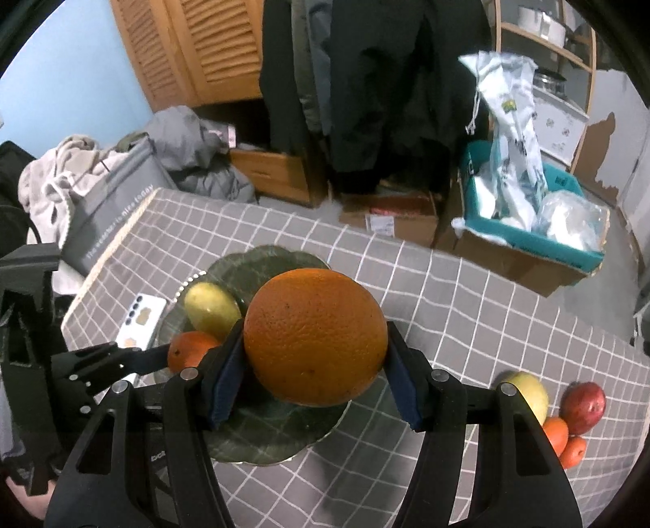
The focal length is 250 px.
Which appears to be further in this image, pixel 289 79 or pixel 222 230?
pixel 289 79

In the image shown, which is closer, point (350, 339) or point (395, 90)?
point (350, 339)

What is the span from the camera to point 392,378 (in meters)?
0.09

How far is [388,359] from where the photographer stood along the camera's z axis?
0.09m

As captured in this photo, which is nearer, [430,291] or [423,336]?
[423,336]

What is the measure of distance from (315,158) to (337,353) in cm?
76.1

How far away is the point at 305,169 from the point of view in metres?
0.75

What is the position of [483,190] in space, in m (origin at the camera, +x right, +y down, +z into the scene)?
(0.344, -0.148, 0.411)

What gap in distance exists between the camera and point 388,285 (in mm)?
279

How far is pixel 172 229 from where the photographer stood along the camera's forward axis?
412 mm

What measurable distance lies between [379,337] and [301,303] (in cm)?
3.3

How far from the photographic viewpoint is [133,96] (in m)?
0.69

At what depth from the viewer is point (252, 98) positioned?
1.947 ft

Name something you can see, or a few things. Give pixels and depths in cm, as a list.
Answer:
- larger orange (315, 337): 8.3 cm
- grey checked tablecloth (447, 284): 25.6 cm

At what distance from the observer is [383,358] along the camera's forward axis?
0.09 meters

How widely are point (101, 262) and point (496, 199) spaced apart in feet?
2.68

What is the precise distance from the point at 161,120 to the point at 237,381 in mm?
851

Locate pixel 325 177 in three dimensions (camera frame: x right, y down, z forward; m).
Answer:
(0.038, -0.298, 0.839)
